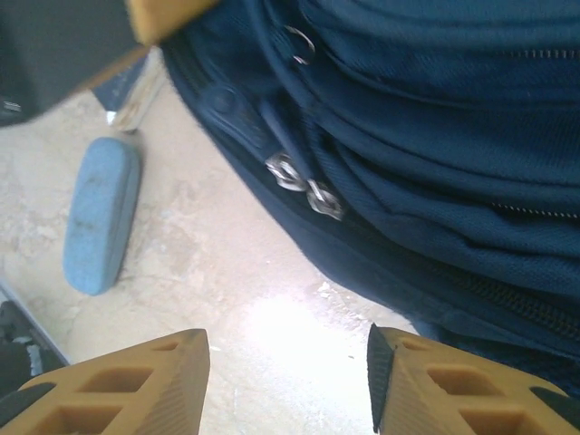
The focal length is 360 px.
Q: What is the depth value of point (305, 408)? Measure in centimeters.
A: 25.9 centimeters
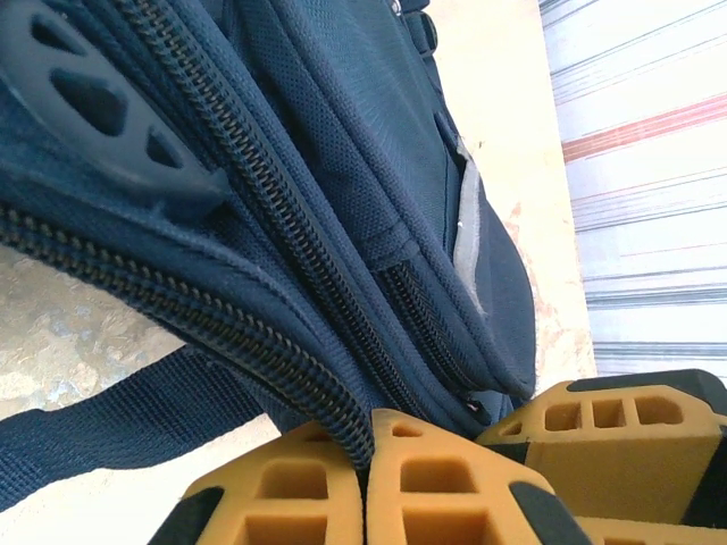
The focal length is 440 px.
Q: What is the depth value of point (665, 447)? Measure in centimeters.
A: 11.0 centimeters
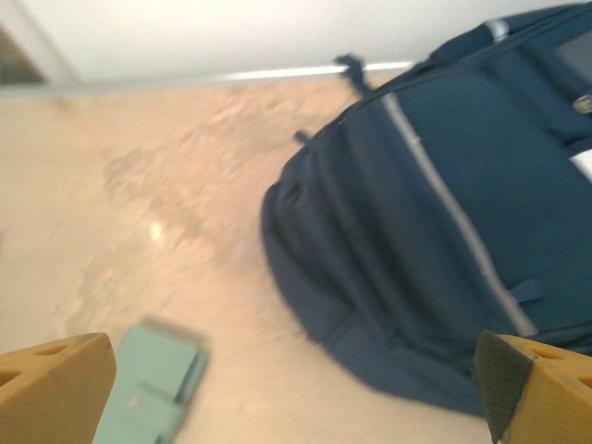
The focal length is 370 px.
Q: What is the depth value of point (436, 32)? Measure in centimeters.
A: 50.3 centimeters
